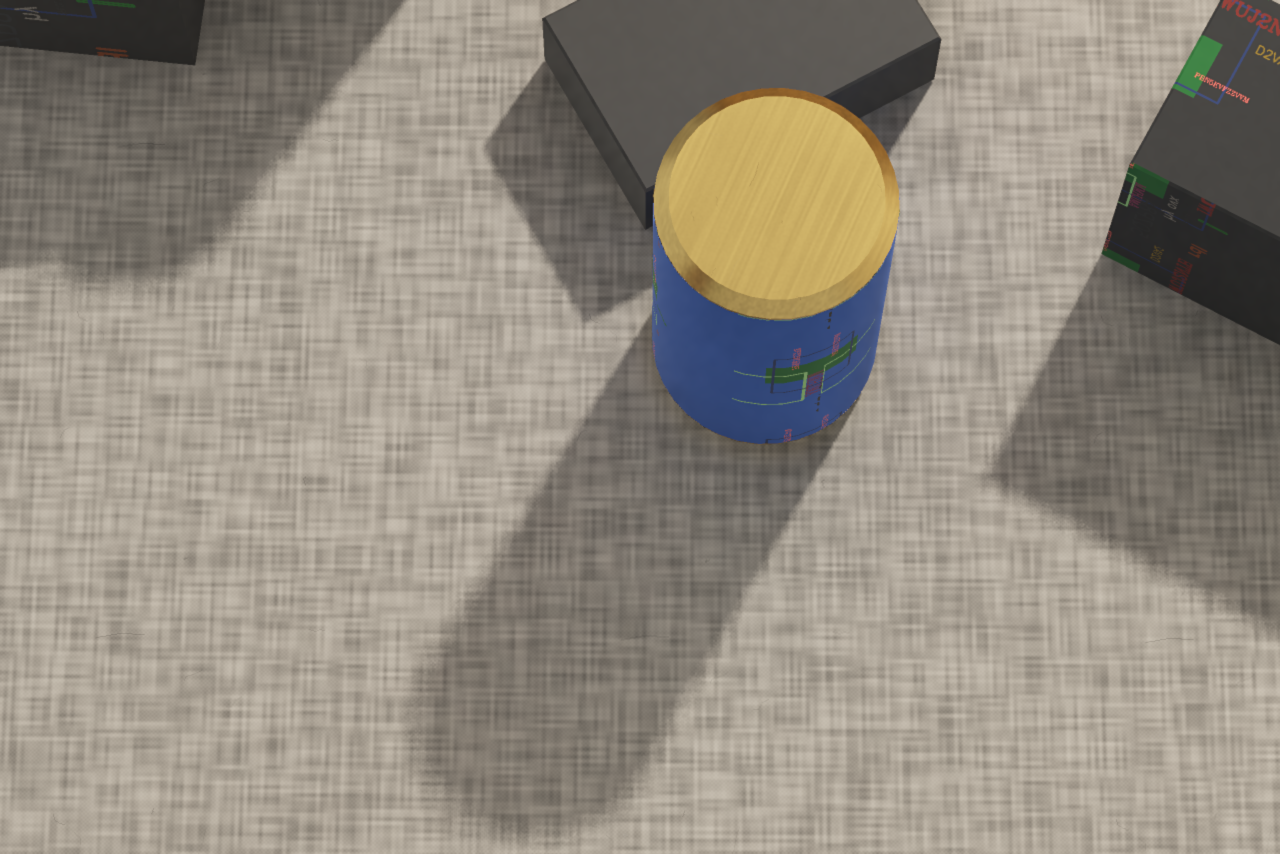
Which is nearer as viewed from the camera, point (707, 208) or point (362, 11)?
point (707, 208)

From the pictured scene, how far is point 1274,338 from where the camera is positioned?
1.224m

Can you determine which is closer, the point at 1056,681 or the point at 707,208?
the point at 707,208

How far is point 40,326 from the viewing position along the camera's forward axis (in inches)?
48.40

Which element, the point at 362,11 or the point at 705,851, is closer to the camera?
the point at 705,851

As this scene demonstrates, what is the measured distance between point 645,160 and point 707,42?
4.1 cm

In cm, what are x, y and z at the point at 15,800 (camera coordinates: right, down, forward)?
(-17.8, 10.6, 118.7)

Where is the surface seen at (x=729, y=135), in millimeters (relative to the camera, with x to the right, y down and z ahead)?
(24, -78, 1117)

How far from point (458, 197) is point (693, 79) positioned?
81 millimetres

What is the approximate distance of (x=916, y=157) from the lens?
124.5 centimetres

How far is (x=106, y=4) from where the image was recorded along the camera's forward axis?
1215 mm

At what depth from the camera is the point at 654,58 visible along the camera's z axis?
1219 mm

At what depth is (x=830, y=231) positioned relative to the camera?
43.65 inches

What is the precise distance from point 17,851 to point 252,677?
0.083m

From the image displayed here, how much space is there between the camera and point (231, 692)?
1.197 meters

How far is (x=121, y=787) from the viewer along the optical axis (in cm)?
118.8

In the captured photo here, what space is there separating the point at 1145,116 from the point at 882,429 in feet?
0.417
